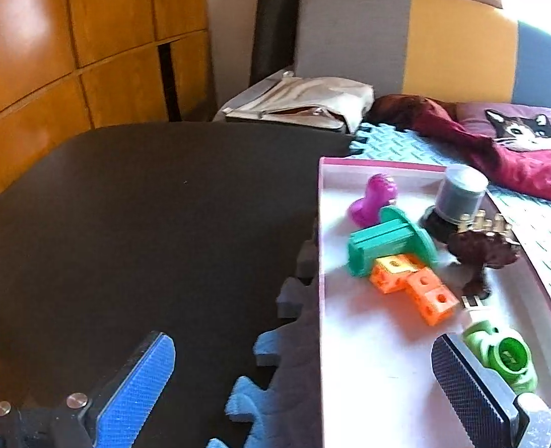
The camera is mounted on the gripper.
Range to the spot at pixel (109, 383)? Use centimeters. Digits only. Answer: 7.2
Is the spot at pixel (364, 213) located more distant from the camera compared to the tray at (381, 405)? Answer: yes
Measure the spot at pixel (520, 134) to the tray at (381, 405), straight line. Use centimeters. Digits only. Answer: 79.8
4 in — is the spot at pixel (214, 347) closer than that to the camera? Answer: no
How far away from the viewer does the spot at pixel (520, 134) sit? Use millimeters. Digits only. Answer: 594
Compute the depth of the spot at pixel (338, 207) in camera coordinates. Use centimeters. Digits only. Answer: 30.8
